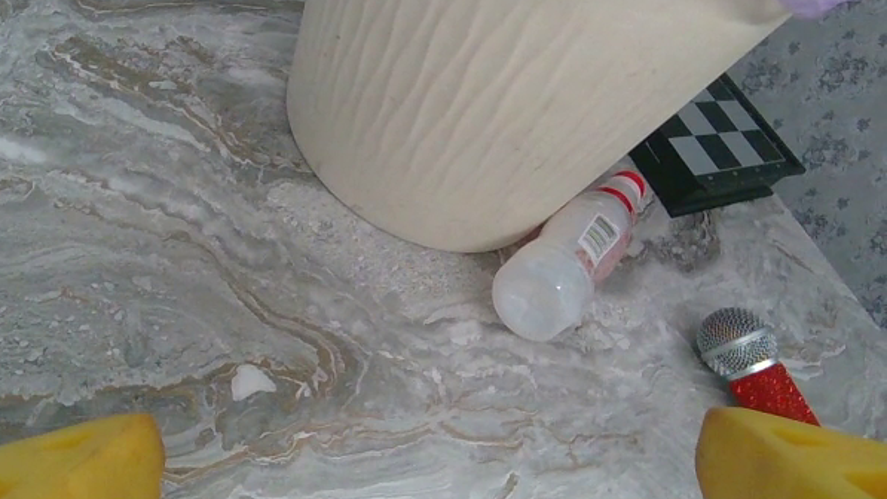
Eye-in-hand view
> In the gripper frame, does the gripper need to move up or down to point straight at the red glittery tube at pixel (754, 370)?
Down
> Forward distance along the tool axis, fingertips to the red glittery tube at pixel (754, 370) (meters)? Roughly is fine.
Approx. 0.25 meters
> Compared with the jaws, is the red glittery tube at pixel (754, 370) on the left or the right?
Right
